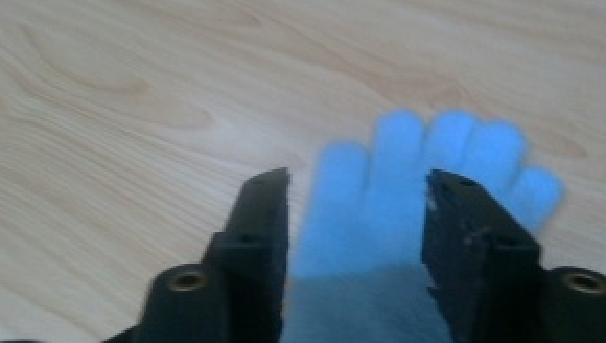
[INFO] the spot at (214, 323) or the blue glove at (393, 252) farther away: the blue glove at (393, 252)
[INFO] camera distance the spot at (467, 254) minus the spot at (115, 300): -9 cm
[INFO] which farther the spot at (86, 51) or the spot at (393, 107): the spot at (86, 51)
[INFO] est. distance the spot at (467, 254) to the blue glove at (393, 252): 8 cm
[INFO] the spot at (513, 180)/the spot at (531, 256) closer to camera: the spot at (531, 256)
